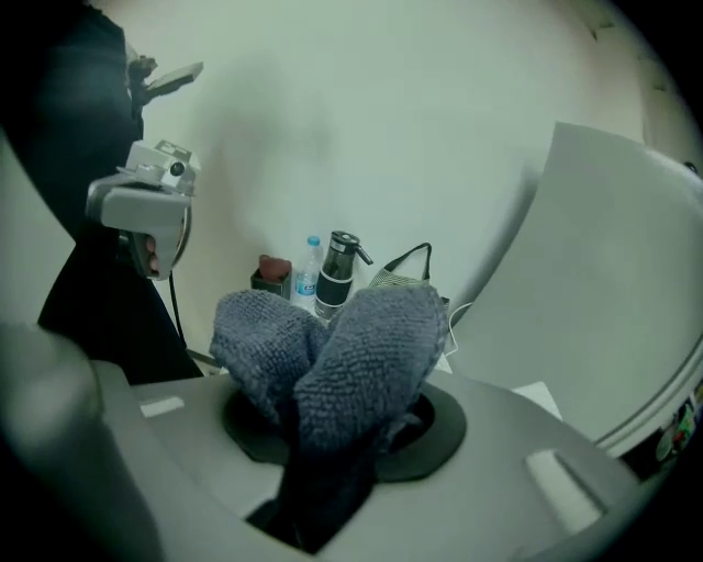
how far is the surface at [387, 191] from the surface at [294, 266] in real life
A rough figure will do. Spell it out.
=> thirty-two centimetres
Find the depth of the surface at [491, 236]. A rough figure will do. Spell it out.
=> forty-two centimetres
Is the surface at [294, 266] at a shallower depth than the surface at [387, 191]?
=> no
